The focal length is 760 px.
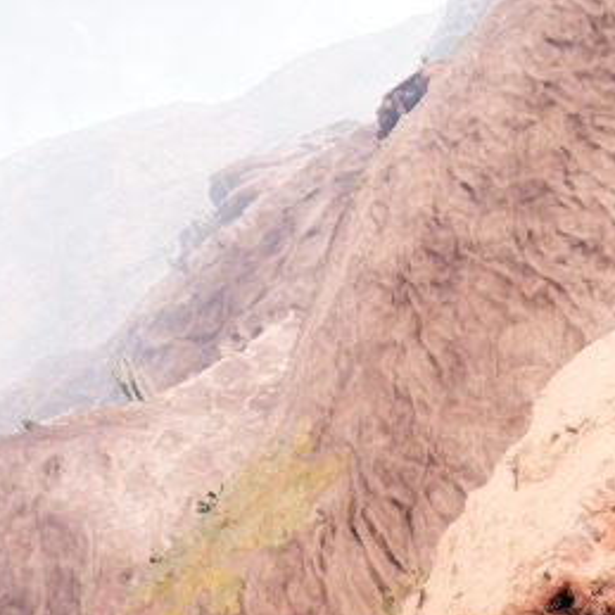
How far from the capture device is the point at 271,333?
49.9 metres

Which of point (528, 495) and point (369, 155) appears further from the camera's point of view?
point (369, 155)

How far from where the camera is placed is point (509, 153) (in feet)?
47.9

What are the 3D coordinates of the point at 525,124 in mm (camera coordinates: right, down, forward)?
(3984, -3495, 14469)

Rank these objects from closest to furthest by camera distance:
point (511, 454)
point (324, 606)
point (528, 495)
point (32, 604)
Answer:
point (528, 495)
point (511, 454)
point (324, 606)
point (32, 604)

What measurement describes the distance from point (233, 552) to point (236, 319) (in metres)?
43.7

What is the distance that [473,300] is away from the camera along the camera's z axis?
1363cm

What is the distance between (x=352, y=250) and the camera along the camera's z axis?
760 inches

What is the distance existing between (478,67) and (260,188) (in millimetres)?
49485

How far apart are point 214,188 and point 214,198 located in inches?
56.8

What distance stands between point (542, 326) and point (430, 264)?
3244 mm

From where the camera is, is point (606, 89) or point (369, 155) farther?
point (369, 155)

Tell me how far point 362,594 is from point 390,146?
11.5 meters

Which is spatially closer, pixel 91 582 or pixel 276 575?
pixel 276 575

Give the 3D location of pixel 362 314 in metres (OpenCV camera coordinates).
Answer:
(1.05, 0.03, 16.58)

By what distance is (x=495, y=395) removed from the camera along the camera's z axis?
484 inches

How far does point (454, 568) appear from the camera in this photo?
5.12 meters

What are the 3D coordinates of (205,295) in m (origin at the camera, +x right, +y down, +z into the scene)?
(-8.41, -1.24, 60.83)

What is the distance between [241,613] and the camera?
1236cm

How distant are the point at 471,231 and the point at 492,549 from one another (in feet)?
33.7

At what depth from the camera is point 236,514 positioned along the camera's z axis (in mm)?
15571

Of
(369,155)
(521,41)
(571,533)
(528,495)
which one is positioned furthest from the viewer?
(369,155)

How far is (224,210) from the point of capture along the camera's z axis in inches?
2656
